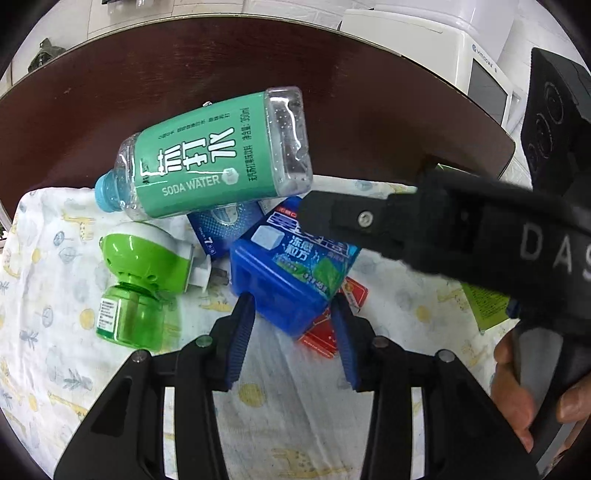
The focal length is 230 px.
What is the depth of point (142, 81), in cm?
10.9
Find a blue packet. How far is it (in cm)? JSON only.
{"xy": [292, 270], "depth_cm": 9.7}
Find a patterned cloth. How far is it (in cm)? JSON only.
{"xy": [292, 419], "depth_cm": 11.5}
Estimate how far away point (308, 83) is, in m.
0.150
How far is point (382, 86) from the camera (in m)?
0.159
